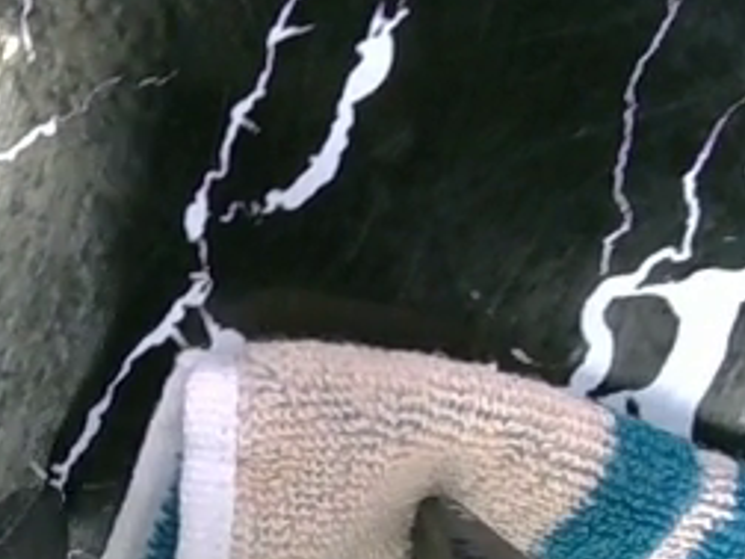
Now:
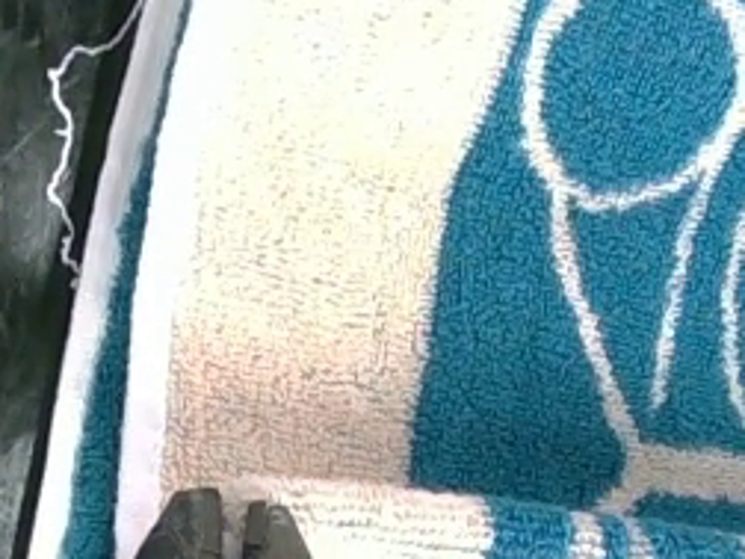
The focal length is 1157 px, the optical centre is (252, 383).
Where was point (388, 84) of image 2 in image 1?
out of view
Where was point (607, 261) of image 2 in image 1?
out of view
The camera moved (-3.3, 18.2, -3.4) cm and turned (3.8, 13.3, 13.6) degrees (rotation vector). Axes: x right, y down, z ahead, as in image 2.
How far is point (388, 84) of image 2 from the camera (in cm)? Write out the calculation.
Same point in image 1: out of view, so can't triangulate
Estimated depth: about 19.1 cm
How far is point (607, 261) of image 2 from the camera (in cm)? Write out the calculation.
Same point in image 1: out of view, so can't triangulate
Estimated depth: about 21.1 cm
